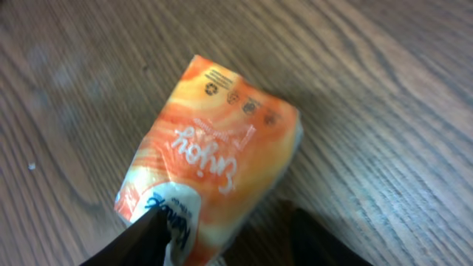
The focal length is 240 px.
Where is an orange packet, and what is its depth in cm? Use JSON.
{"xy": [220, 141], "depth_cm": 8.9}
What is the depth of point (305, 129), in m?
0.110
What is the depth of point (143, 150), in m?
0.101
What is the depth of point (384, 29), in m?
0.107
